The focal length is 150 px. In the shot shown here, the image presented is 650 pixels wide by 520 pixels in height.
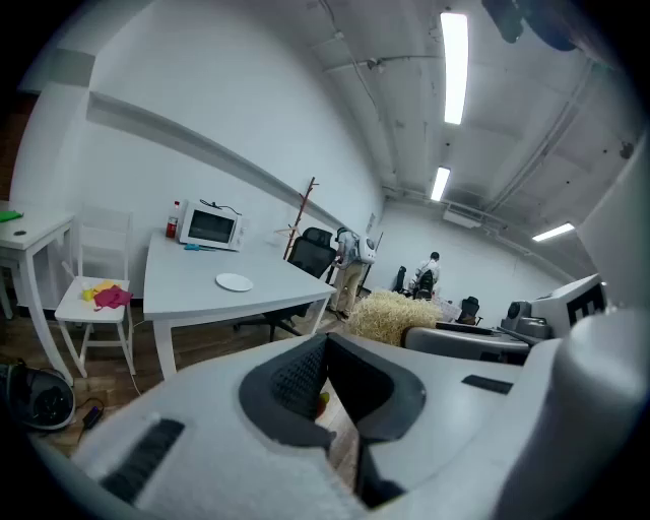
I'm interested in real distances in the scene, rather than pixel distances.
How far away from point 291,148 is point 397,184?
120.47 inches

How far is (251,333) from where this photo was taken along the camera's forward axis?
4.271ft

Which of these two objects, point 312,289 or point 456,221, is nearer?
point 312,289

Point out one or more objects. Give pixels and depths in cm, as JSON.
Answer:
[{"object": "plate", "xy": [235, 283], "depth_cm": 55.9}]

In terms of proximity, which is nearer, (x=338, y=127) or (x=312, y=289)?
(x=312, y=289)

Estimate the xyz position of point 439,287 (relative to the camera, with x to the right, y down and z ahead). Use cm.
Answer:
(298.1, 73.6, 343.4)

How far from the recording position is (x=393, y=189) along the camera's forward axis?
12.299 ft

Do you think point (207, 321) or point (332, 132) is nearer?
point (207, 321)

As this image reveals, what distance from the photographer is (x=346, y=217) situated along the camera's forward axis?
9.427ft

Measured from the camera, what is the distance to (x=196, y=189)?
96.0cm

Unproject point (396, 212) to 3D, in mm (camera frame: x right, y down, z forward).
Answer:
(2179, -1440, 4318)

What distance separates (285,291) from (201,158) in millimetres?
1263

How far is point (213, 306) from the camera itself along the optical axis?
38.9 cm

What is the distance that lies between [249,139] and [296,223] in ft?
3.30

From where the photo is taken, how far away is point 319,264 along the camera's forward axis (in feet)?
4.88

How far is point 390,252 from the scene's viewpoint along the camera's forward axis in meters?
4.27

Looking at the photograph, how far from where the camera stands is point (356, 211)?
3122 millimetres

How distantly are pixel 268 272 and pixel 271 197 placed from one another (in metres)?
1.09
